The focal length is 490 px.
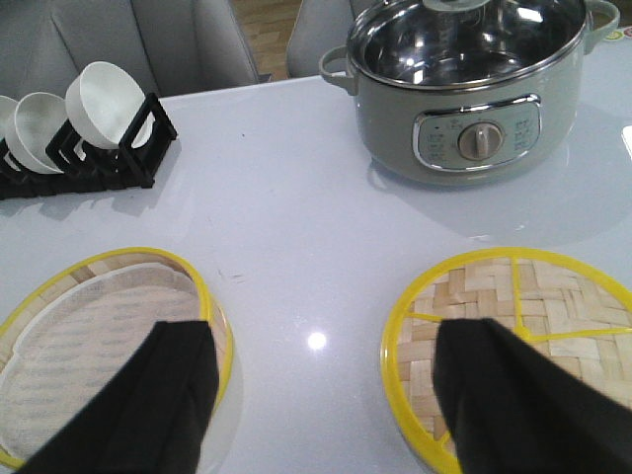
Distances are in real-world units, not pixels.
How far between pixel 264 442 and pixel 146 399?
0.36m

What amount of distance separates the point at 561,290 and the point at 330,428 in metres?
0.22

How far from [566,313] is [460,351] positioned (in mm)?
343

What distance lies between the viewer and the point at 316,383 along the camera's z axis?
435mm

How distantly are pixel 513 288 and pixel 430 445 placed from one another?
0.491 feet

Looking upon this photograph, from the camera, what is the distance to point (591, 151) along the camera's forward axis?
54.7cm

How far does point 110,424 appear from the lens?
0.257 ft

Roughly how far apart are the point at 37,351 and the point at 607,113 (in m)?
0.68

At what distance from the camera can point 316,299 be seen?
495 mm

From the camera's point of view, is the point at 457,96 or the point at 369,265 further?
the point at 369,265

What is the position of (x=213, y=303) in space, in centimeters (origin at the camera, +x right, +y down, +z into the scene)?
(-9.5, 7.5, 46.8)

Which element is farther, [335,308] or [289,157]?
[289,157]

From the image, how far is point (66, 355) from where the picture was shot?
18.80 inches

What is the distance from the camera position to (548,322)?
38.5 cm

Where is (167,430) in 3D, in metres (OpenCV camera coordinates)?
(-0.023, 0.032, 0.077)

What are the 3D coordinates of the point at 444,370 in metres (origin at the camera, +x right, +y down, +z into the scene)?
(0.028, 0.030, 0.102)

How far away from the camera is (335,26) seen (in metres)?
0.83

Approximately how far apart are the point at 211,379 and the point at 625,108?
0.64 meters

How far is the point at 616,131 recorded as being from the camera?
1.834 feet

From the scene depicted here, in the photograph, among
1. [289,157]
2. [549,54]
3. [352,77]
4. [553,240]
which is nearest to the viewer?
[549,54]

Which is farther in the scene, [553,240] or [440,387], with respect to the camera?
[553,240]

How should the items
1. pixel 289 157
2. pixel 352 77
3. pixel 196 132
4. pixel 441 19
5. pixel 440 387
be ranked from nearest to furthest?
pixel 440 387, pixel 352 77, pixel 441 19, pixel 289 157, pixel 196 132

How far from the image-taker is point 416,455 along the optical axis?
0.38 metres
